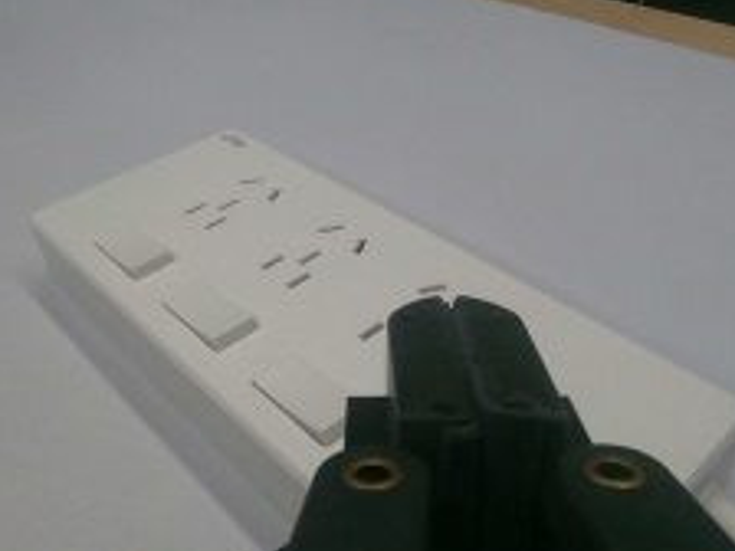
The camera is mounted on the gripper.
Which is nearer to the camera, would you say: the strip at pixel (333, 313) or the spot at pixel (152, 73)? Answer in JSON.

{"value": "strip at pixel (333, 313)"}

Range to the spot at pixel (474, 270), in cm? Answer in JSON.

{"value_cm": 21.0}

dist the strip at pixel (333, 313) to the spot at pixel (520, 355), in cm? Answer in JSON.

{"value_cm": 11.3}

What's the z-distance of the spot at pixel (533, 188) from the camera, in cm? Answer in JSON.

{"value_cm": 28.9}

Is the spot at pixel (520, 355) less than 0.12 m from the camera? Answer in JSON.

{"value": true}

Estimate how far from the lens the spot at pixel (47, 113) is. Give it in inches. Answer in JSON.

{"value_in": 14.6}

